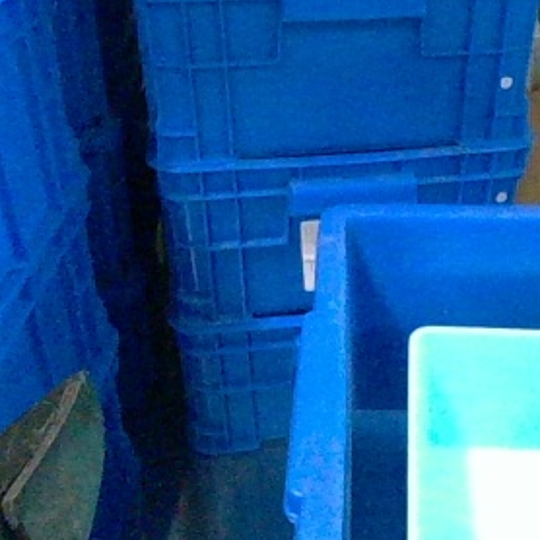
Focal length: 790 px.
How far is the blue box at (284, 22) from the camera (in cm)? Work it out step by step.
True size ≈ 29.6 cm
Opposite edges: (139, 24), (536, 19)
Size in the image = √((536 − 139)² + (24 − 19)²) = 397 px
Depth = focal length × true size / size in the image = 790 × 29.6 / 397 = 58.9 cm
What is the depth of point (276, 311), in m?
0.677
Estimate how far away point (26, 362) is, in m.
0.484
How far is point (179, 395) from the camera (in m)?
0.806
